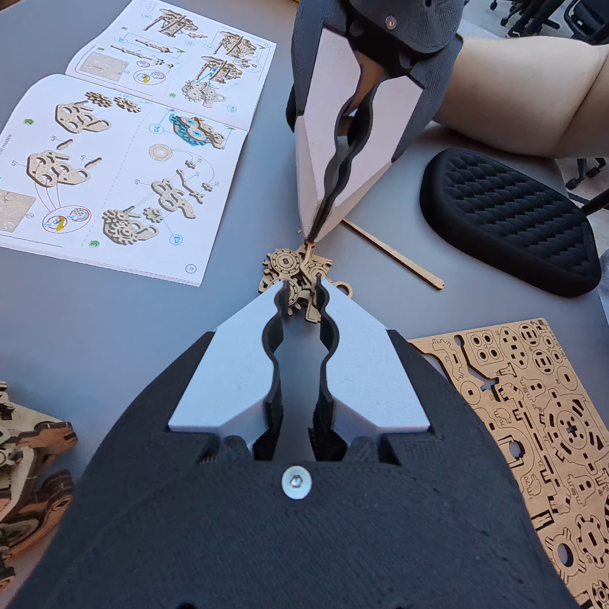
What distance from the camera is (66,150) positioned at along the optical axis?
0.555 ft

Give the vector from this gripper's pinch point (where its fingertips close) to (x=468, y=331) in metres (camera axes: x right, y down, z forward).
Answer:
(0.124, 0.035, 0.039)

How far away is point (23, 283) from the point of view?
137mm

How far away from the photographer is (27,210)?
151 mm

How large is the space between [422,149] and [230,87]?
0.20m

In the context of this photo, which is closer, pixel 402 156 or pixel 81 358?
pixel 81 358

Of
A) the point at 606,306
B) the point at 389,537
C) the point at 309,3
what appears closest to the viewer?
the point at 389,537

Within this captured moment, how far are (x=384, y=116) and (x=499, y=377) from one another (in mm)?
188

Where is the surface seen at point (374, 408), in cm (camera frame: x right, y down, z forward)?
(1.9, 2.8, 6.8)

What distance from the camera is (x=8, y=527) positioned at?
0.287 ft

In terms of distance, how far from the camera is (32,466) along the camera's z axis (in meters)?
0.09

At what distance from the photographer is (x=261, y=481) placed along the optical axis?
1.98 inches

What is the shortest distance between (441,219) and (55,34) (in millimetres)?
357

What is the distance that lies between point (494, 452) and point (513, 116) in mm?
365

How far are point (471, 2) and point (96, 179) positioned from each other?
4.71m

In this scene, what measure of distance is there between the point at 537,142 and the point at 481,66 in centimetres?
11.9

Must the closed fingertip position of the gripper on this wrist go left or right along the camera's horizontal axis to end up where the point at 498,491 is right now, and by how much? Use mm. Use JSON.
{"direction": "right", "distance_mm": 40}

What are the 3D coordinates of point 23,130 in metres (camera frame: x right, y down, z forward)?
(-0.183, -0.113, 0.166)

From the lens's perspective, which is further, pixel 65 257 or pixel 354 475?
pixel 65 257

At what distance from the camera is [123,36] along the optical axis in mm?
229

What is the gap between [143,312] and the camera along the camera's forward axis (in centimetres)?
14.6

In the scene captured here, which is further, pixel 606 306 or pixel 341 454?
pixel 606 306

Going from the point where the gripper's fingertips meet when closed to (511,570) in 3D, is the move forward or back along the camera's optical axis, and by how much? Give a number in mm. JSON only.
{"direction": "back", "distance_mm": 113}

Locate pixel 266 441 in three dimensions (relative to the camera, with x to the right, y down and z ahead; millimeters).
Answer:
(-20, 72, 135)

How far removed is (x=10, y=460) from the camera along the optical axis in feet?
0.28

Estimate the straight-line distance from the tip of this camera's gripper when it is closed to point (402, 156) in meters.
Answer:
0.20

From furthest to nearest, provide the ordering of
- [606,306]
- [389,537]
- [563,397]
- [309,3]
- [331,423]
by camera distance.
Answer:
[606,306], [563,397], [309,3], [331,423], [389,537]
